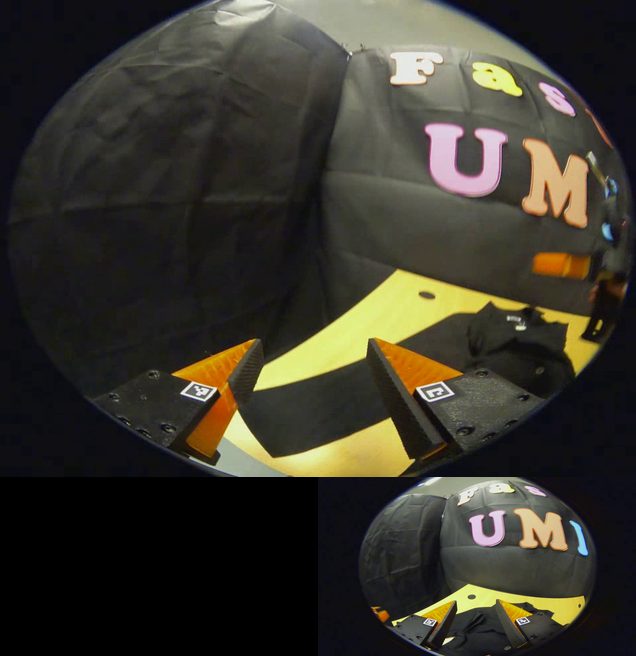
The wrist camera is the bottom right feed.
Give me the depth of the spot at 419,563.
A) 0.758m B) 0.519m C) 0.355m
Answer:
B
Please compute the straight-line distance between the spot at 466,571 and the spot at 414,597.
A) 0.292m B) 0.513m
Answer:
B
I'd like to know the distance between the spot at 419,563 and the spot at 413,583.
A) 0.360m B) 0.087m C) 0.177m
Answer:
C
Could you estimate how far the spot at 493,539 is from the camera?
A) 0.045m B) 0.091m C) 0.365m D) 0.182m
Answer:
C
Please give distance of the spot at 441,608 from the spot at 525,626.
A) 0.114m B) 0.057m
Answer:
A
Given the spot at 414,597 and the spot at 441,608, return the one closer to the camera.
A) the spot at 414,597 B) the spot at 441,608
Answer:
B
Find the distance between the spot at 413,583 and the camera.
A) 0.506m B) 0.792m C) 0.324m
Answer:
A
